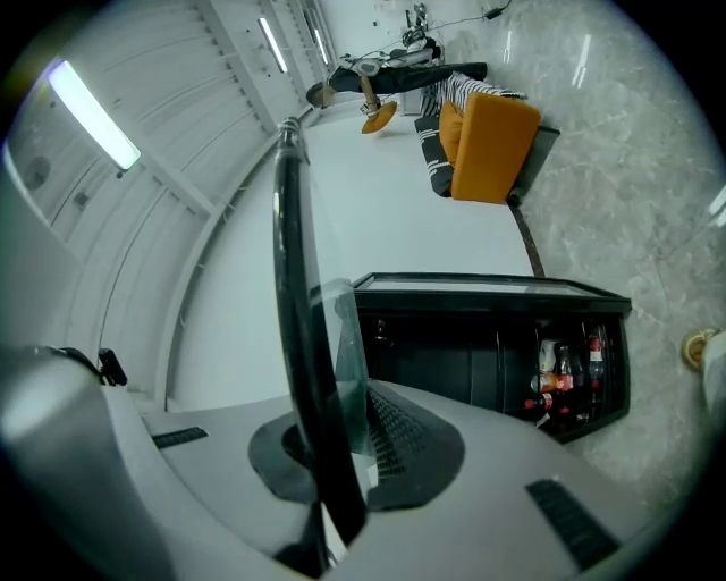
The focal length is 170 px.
[request] The fridge located at (x=499, y=353) and the spot at (x=376, y=178): distance (cm)? Format: JSON
[reply] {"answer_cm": 138.1}
[request] Distance between the spot at (x=251, y=192) and the spot at (x=250, y=288) please
Answer in cm. Format: JSON
[reply] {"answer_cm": 128.0}
[request] In this picture, how far from the camera is the spot at (x=370, y=226) (cm)? Format: JSON
[reply] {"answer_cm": 102.5}
[request] I'm wondering how far the spot at (x=214, y=209) is from the spot at (x=326, y=202). Answer in cm. Format: JSON
[reply] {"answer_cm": 119.3}
[request] Say how far the spot at (x=370, y=226) is from the spot at (x=238, y=400). Answer in cm. Format: JSON
[reply] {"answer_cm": 135.2}
[request] Is the camera closer to the fridge located at (x=499, y=353) than to the spot at (x=376, y=178)? Format: JSON
[reply] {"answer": true}
[request] Along the viewing direction, how far away is the spot at (x=238, y=400) (cm)? Format: JSON
[reply] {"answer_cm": 80.0}
